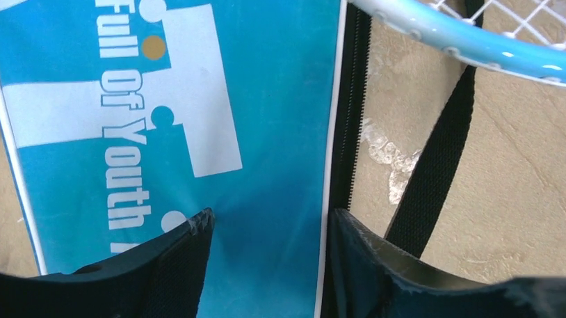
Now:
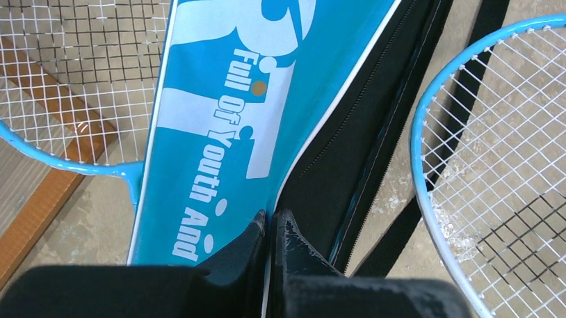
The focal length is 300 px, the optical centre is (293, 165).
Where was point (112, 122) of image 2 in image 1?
out of view
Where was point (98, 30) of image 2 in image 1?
out of view
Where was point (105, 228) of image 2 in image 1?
out of view
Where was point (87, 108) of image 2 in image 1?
out of view
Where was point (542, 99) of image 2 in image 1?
out of view
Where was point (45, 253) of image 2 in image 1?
out of view
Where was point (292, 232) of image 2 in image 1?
on the gripper
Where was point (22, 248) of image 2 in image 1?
out of view
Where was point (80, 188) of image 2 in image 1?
out of view
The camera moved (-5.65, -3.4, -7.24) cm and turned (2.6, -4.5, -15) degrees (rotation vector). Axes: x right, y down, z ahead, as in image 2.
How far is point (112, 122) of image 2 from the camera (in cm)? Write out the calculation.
Match in image 1: out of view, so can't triangulate
Estimated depth ≈ 25.1 cm
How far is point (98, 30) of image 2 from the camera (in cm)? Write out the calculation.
Match in image 1: out of view, so can't triangulate
Estimated depth ≈ 25.4 cm
